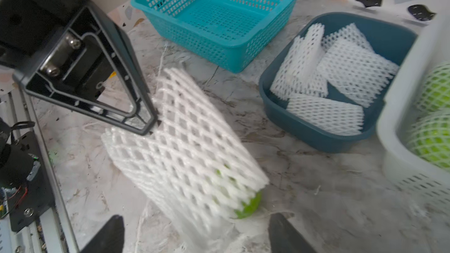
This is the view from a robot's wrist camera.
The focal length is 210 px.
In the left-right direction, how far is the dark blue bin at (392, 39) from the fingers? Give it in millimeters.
Estimate: 318mm to the right.
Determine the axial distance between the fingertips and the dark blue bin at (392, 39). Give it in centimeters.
29.5cm more.
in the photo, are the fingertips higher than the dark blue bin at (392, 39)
No.
